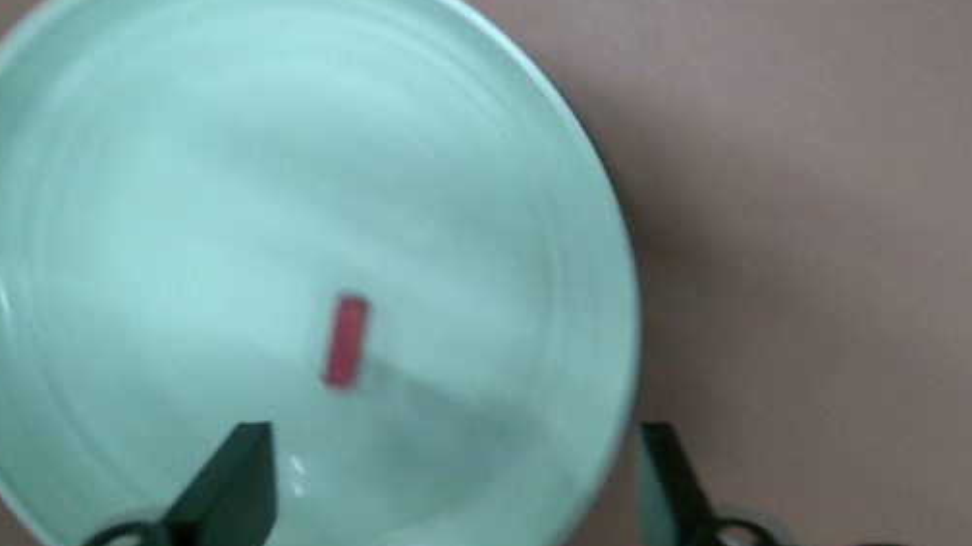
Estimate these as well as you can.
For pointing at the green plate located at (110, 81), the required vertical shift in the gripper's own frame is up.
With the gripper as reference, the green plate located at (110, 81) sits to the left.
